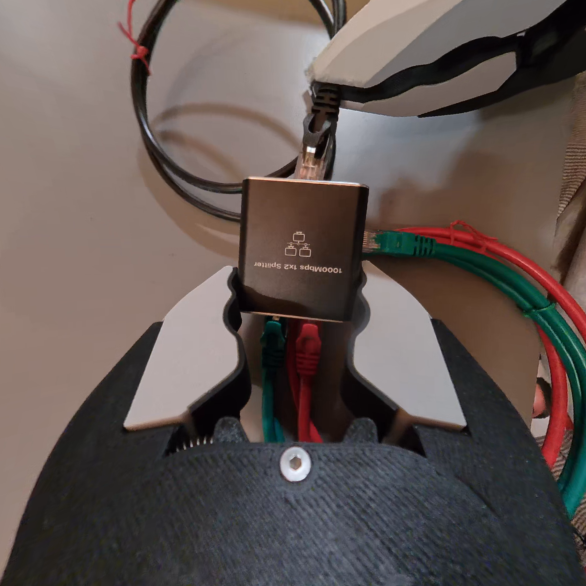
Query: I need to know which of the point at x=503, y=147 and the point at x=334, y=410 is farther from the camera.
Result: point at x=503, y=147
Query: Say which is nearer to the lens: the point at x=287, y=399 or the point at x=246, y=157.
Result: point at x=287, y=399
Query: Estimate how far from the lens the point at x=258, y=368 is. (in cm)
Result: 15
